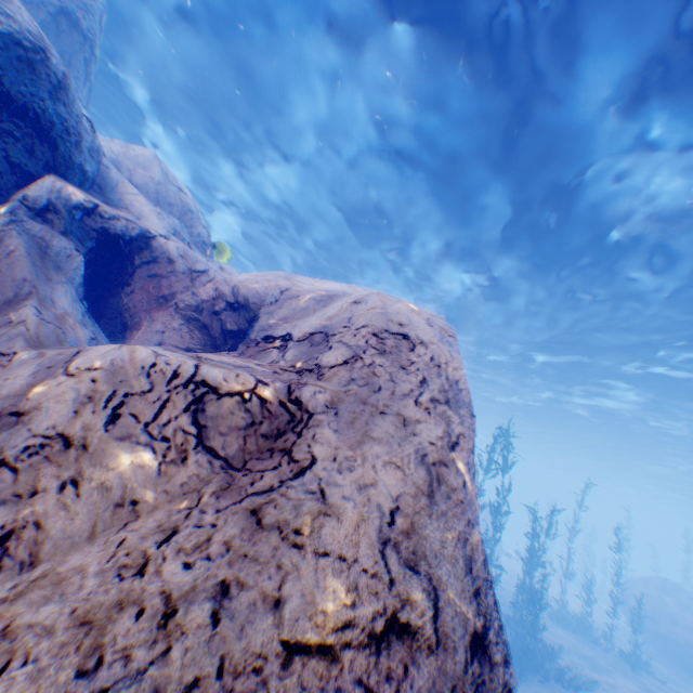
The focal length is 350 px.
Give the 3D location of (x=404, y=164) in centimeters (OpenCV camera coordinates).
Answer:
(183, -577, 1095)

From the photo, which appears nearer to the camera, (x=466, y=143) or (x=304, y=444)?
(x=304, y=444)

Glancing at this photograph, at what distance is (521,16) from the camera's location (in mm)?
6754

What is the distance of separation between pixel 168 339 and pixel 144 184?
444 cm

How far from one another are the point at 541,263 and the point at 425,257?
14.8 feet

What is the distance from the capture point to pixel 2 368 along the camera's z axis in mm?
2582

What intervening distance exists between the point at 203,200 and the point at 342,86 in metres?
10.8

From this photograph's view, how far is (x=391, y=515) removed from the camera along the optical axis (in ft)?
6.76

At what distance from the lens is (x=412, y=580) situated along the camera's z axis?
188 cm

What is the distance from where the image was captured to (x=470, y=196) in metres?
11.2

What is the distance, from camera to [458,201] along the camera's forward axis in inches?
456

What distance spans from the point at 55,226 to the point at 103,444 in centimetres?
333

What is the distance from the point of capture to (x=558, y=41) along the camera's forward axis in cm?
690

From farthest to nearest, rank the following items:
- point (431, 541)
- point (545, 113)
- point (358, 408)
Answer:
point (545, 113) → point (358, 408) → point (431, 541)

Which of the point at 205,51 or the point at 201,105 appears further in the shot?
the point at 201,105

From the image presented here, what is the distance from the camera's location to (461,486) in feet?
8.01

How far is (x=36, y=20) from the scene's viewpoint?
21.6 ft

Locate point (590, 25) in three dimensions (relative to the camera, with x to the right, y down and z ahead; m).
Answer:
(4.59, -6.04, 6.52)

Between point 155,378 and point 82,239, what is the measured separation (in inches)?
125

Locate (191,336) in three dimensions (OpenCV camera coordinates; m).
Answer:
(-2.30, -0.15, 5.13)

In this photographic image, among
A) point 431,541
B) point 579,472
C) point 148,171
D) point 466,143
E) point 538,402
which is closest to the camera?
point 431,541

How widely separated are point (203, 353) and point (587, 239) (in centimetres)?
1244
